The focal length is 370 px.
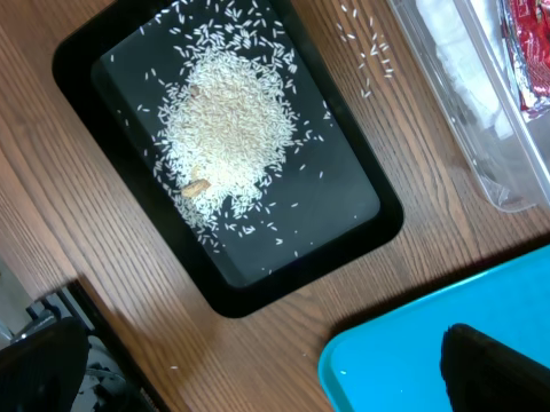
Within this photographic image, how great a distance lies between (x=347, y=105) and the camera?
1.059 ft

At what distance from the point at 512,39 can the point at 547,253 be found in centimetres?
19.6

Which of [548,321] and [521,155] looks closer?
[521,155]

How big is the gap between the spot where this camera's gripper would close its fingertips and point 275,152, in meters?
0.25

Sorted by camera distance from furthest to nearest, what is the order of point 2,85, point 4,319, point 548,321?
point 4,319 > point 548,321 > point 2,85

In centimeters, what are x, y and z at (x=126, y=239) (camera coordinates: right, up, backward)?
(-14.6, -3.3, -36.2)

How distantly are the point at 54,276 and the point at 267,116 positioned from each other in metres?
0.27

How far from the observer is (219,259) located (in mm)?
363

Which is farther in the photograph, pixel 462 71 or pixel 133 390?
pixel 133 390

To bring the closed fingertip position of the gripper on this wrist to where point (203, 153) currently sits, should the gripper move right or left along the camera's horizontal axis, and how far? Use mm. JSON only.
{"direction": "left", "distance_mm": 62}

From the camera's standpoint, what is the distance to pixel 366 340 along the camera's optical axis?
37.5 cm

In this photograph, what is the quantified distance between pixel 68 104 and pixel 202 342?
26.7 cm

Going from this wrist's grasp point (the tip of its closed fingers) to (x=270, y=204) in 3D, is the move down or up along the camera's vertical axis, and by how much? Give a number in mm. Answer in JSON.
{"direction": "up", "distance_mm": 36}

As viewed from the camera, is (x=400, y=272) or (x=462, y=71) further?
(x=400, y=272)

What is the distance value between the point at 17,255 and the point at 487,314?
473 millimetres

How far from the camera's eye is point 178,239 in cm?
35.7

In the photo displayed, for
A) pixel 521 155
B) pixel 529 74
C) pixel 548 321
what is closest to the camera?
pixel 521 155

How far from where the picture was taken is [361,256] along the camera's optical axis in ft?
1.16

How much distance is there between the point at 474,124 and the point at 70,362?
0.33 meters

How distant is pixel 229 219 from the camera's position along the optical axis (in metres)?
0.35

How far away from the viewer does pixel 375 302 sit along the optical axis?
369mm

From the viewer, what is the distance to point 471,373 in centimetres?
8.3

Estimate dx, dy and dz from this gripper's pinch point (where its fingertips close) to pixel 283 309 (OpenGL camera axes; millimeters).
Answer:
(11, -70, -279)

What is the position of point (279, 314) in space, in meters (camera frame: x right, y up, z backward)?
(0.004, -0.109, -0.376)

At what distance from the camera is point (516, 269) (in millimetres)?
350

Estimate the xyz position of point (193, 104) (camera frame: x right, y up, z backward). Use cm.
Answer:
(-7.2, 8.9, -32.6)

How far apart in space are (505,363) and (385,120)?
10.98 inches
